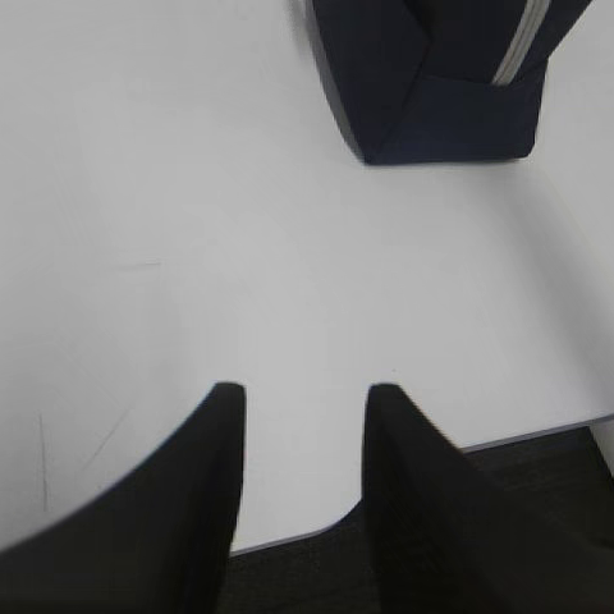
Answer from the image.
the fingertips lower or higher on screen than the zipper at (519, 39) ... lower
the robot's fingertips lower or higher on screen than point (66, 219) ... lower
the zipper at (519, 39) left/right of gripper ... right
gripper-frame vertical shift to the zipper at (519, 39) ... up: 7.5 cm
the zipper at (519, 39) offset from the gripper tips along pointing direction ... 31.0 cm
